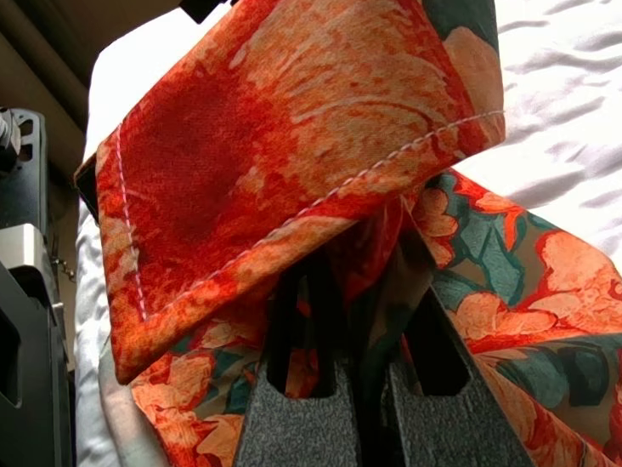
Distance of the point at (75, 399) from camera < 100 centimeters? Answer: yes
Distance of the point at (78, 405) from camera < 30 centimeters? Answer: no
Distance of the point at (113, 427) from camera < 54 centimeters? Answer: yes
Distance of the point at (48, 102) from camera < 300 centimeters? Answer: yes
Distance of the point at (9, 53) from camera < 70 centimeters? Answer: no
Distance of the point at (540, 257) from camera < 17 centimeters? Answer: no
